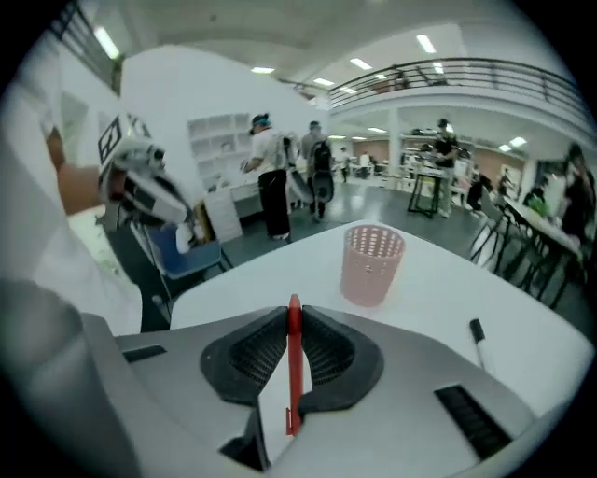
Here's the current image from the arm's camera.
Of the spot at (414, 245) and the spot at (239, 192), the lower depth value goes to the spot at (414, 245).
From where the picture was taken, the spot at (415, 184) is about 1.97 meters away.
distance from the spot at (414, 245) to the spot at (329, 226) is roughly 1.86 meters
